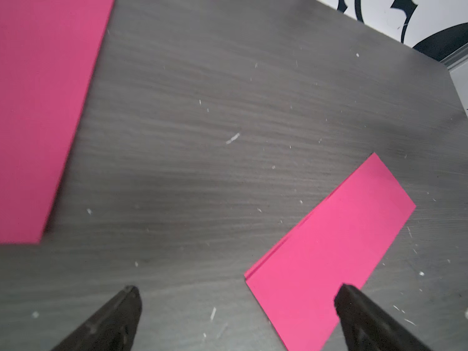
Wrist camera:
The horizontal offset in the image from the tool tip to the pink paper near (330, 252) is 11.9 centimeters to the right.
The forward offset of the pink paper near (330, 252) from the gripper's fingertips along the gripper's pointing direction is 13.1 centimeters.
